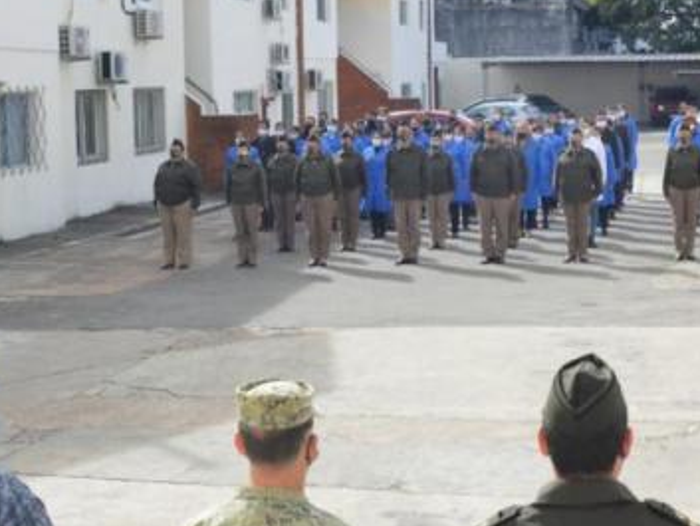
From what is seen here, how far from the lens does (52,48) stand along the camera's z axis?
90.9 ft

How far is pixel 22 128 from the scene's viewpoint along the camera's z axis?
2687 cm

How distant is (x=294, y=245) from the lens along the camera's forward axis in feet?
82.7

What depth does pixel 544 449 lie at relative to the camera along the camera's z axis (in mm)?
3981

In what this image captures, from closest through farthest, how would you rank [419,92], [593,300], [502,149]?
[593,300] < [502,149] < [419,92]

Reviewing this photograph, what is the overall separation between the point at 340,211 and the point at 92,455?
1394 centimetres

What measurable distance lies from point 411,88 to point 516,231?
33614 mm

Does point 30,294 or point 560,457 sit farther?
point 30,294

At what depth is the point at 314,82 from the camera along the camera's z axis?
4345 centimetres

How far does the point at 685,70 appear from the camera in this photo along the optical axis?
6611cm

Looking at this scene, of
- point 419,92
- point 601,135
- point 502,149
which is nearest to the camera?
point 502,149

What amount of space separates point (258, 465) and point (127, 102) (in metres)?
27.6

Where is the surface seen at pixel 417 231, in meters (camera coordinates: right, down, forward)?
(0.84, -0.40, 22.41)

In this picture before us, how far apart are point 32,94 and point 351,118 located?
23833 millimetres

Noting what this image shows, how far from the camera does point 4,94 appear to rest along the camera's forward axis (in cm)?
2608

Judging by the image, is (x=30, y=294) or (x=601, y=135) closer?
(x=30, y=294)

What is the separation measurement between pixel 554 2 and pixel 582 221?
51196 mm

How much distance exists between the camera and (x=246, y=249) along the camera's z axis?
22637 mm

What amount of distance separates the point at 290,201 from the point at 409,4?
109 feet

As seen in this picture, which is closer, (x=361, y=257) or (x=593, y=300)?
(x=593, y=300)

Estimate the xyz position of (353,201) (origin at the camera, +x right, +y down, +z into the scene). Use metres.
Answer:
(0.06, -0.84, 24.77)

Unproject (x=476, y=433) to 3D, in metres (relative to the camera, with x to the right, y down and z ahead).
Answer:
(0.86, 1.15, 12.07)

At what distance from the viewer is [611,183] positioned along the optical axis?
26.2 metres
